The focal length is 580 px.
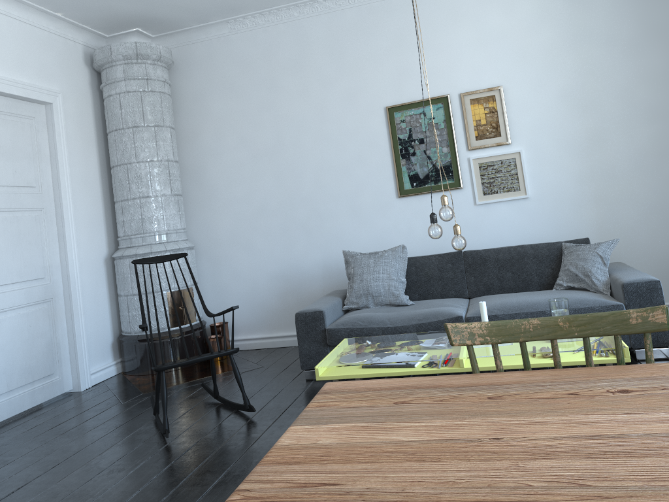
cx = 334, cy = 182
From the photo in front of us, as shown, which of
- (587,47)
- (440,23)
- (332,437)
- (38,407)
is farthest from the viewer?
(440,23)

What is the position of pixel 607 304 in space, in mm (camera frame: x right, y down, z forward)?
(1684, 750, 3543)

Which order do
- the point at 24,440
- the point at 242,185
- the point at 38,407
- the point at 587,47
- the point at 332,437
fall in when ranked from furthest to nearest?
the point at 242,185
the point at 587,47
the point at 38,407
the point at 24,440
the point at 332,437

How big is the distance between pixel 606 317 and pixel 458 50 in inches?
158

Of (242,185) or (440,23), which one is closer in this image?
(440,23)

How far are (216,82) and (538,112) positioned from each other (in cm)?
296

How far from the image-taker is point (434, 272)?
14.9ft

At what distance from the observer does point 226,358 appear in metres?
5.12

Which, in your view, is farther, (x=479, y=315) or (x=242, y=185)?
(x=242, y=185)

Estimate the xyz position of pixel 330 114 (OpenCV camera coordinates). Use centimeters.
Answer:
(-3, -62, 525)

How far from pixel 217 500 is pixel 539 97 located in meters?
3.83

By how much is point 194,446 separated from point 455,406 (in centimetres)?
241

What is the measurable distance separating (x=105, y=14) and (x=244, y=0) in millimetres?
1194

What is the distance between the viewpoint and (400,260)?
453 centimetres

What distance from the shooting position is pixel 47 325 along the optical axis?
176 inches

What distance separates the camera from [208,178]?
5549mm

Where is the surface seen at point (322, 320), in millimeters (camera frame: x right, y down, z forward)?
(-84, 964, 4014)

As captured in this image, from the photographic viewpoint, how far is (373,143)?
16.9ft

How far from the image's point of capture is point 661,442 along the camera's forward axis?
32.7 inches

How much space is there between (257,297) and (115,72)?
2408mm

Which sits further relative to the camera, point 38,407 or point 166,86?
point 166,86

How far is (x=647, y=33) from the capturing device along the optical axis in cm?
459

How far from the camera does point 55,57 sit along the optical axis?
4906 mm
